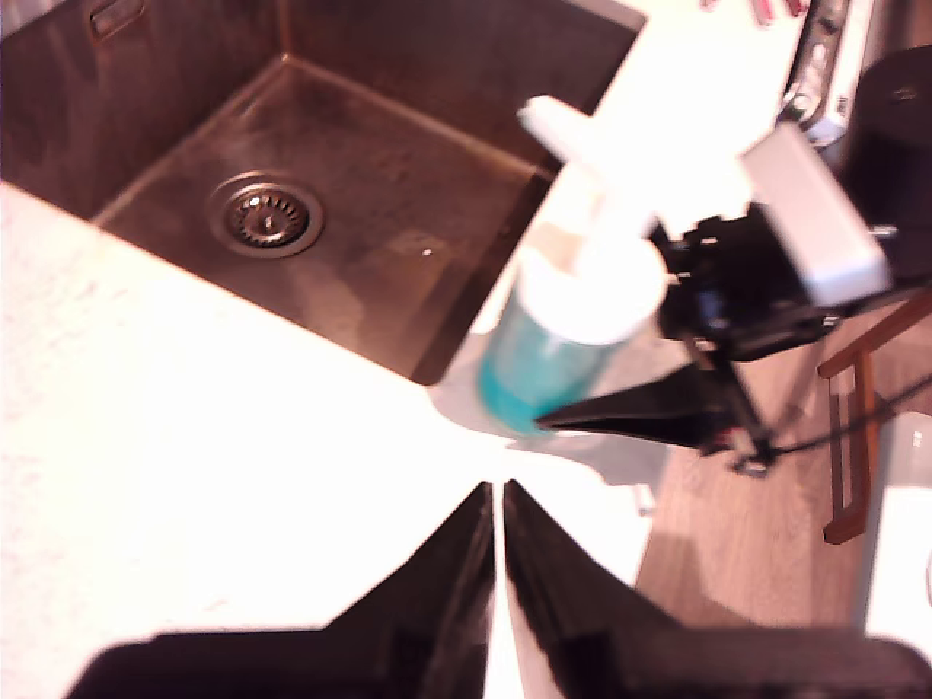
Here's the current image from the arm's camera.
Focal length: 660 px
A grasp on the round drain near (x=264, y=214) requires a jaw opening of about 0.104 m.
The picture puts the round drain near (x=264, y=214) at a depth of 0.636 m.
